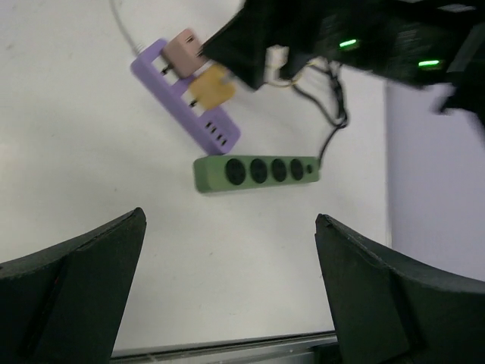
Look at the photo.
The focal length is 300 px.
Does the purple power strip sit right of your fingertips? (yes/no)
No.
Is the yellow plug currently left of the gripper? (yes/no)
Yes.
